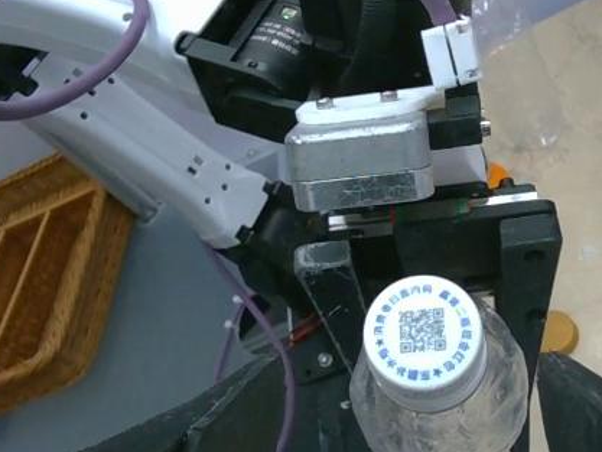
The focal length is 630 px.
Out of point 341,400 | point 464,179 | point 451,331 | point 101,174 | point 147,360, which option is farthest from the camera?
point 101,174

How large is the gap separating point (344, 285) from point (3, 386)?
26.34 inches

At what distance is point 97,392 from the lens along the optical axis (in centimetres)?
77.3

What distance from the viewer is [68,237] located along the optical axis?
949 millimetres

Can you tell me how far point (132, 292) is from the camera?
0.848 m

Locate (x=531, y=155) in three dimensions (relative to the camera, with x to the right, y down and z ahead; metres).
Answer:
(0.240, -0.074, 0.621)

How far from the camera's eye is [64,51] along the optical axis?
1.271 feet

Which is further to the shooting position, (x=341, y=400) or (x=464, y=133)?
(x=341, y=400)

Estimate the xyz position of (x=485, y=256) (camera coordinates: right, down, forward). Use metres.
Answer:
(0.072, 0.012, 0.238)

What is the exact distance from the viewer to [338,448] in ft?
1.818

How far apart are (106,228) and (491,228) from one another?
2.389ft

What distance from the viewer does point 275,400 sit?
12.5 centimetres

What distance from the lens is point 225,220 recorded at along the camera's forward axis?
539mm

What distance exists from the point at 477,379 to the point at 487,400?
0.020 m

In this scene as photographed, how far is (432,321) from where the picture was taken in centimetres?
14.9

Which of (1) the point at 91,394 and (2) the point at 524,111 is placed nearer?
(2) the point at 524,111

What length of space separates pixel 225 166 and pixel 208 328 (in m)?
0.247

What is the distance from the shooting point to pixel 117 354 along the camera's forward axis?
792 mm

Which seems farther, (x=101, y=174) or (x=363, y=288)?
(x=101, y=174)

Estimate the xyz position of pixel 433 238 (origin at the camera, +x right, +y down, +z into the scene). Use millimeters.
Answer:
(51, 5, 234)

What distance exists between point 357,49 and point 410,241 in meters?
0.085

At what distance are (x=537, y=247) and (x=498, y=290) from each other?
0.029m

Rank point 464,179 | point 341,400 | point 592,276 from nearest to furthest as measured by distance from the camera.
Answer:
point 464,179, point 592,276, point 341,400
